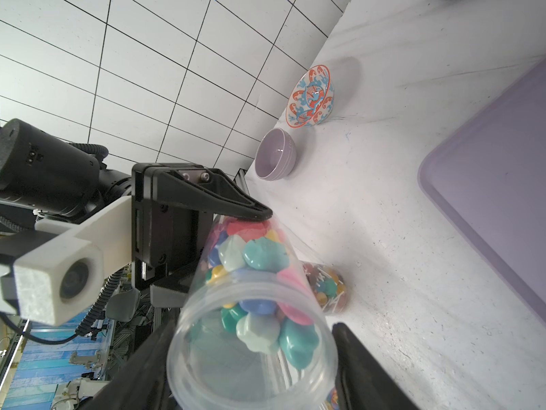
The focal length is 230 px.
Compute the depth of the spot at pixel (181, 391) in camera coordinates. Give it in inches. Digits only.
3.0
Taking 5in as the threshold, is the spot at pixel (493, 263) beyond it from the camera? Yes or no?
yes
Judging from the image, how far is the spot at pixel (345, 222) from the spot at pixel (6, 188)? Give it in inches. Digits only.
16.0
How far into the scene is the spot at pixel (471, 153), counting from the camera? Give it in inches. Digits only.
11.3
